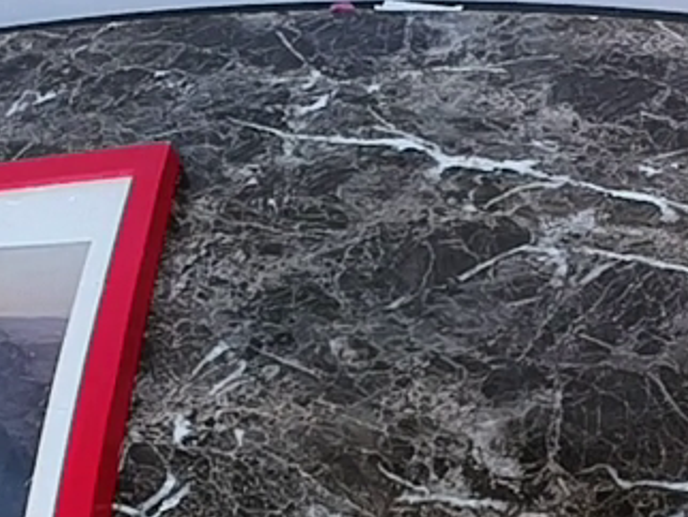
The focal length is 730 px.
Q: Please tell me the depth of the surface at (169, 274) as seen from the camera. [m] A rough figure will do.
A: 0.40
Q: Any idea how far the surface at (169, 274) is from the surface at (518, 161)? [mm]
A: 208
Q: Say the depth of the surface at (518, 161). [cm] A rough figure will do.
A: 41
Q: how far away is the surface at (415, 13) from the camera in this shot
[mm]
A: 500
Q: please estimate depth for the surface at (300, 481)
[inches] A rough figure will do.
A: 13
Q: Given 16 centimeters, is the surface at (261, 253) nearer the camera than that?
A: No
